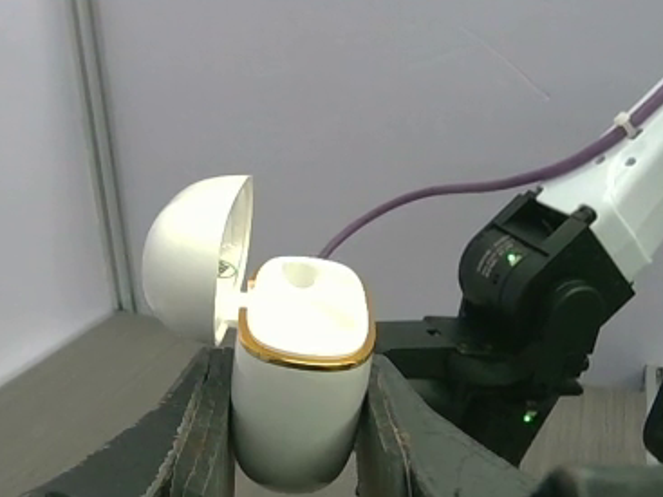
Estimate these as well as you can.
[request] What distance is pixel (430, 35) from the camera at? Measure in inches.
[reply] around 30.7 inches
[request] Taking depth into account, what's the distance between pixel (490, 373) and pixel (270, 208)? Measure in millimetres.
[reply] around 586 millimetres
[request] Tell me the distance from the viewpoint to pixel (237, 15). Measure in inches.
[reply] around 33.9 inches
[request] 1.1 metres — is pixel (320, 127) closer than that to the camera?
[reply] yes
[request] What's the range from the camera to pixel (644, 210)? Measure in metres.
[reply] around 0.371 metres
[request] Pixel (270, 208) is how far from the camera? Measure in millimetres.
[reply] around 921 millimetres
